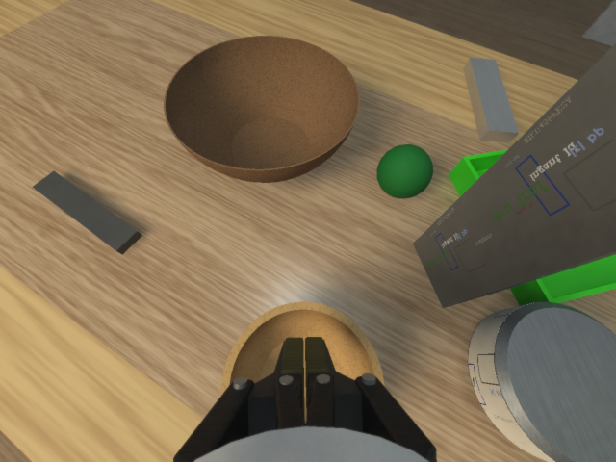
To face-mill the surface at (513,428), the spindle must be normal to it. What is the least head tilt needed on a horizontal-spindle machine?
0°.
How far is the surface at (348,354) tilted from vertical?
32°.
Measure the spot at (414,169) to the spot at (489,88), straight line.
17.1 cm.
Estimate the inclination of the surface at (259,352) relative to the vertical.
34°.
